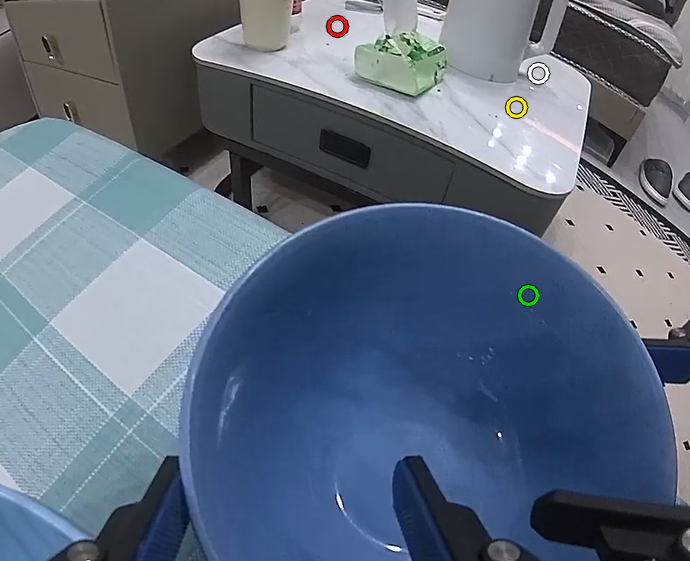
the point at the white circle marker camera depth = 75.4 centimetres
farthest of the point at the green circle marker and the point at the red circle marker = the point at the red circle marker
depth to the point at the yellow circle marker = 62.3 centimetres
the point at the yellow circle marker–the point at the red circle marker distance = 35.5 centimetres
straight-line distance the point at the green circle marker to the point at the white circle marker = 77.7 centimetres
